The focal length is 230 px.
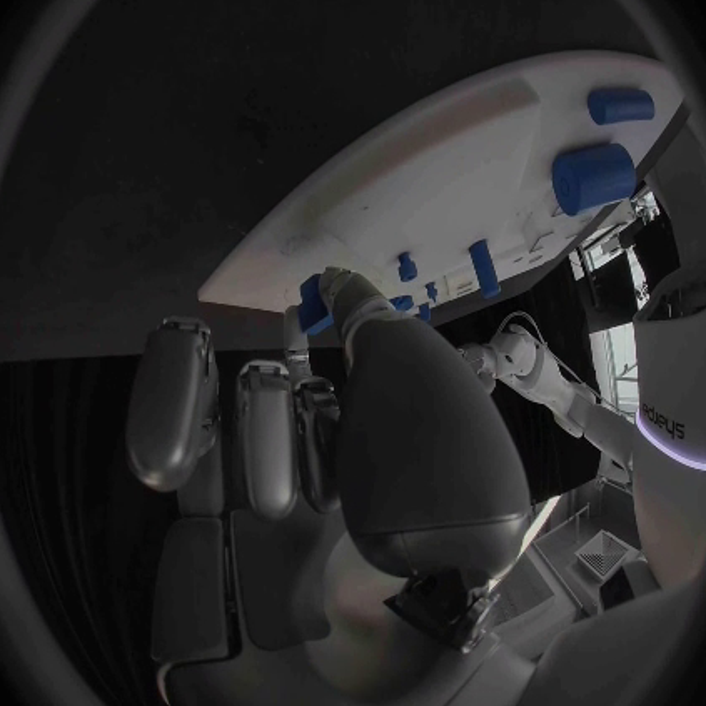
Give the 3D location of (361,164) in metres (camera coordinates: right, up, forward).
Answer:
(0.004, 0.065, 0.083)

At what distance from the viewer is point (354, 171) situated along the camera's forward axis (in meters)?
0.085

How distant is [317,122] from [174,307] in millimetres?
165

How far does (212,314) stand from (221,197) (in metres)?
0.128

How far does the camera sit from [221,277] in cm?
13.3

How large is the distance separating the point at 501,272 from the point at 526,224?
14.5 cm

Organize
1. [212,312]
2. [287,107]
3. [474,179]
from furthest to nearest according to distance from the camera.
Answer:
1. [212,312]
2. [474,179]
3. [287,107]

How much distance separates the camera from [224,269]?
12.8 cm

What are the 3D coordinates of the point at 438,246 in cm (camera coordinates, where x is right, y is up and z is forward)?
(6.3, 6.3, 15.1)

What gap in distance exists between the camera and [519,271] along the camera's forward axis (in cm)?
32.2

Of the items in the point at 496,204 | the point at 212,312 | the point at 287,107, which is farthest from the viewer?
the point at 212,312

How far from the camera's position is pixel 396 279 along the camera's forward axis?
7.55 inches

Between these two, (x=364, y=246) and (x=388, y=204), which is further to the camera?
(x=364, y=246)

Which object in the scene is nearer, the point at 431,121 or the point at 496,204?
the point at 431,121

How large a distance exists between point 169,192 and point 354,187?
0.277 ft

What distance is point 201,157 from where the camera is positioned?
0.064 m

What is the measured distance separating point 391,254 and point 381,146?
2.81 inches

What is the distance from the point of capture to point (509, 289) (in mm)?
522

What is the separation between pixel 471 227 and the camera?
5.37 inches

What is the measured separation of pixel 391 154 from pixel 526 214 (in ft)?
0.560

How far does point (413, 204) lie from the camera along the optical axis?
101 mm

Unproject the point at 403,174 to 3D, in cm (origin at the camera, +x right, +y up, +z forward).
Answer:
(2.1, 5.9, 8.1)
